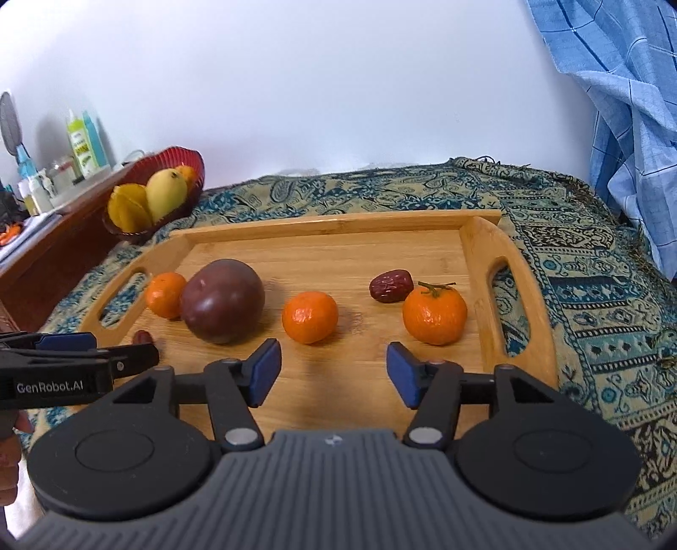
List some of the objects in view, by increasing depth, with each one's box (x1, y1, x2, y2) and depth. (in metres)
wooden tray: [80, 210, 557, 437]; 0.179 m
dark purple round fruit: [181, 259, 265, 344]; 0.200 m
dried red date: [132, 330, 154, 344]; 0.212 m
dried red date: [369, 270, 414, 303]; 0.215 m
yellow fruit: [107, 186, 152, 233]; 0.414 m
yellow fruit: [116, 183, 148, 211]; 0.419 m
yellow fruit: [146, 168, 188, 223]; 0.432 m
red fruit basket: [102, 146, 205, 245]; 0.543 m
blue tube: [83, 111, 107, 168]; 0.599 m

